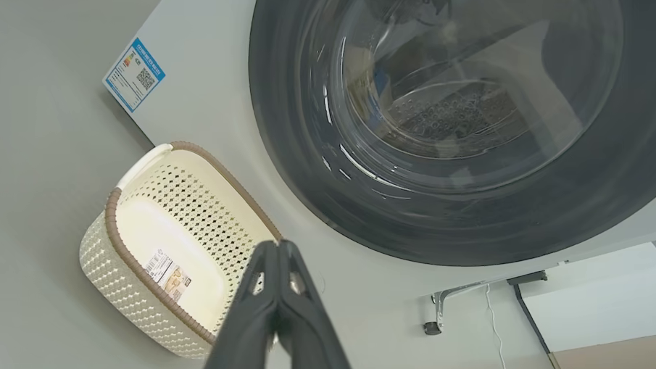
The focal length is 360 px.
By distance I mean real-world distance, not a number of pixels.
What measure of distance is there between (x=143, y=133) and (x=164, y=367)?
400 millimetres

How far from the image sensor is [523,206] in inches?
18.76

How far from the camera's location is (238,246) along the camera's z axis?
23.54 inches

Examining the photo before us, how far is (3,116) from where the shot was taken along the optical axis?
1.393 feet

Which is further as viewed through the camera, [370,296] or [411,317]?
[411,317]

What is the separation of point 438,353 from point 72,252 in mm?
1318

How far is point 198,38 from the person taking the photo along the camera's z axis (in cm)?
48.0

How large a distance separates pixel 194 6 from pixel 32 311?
43.6 centimetres

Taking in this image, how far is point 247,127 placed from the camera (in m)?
0.528

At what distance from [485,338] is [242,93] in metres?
2.077

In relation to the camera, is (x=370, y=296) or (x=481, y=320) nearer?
(x=370, y=296)

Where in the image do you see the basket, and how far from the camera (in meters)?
(174, 244), 0.560 meters

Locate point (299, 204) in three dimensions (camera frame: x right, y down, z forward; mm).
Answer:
(-47, 33, 576)

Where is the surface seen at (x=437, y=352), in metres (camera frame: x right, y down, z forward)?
(0.399, 0.623, 1.356)

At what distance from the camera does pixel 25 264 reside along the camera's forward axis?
1.229 feet

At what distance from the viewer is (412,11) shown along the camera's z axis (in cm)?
44.6

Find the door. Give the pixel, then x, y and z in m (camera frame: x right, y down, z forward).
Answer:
(493,99), at (0.200, -0.104, 0.473)

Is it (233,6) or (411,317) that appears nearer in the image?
(233,6)

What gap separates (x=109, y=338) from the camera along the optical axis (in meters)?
0.420
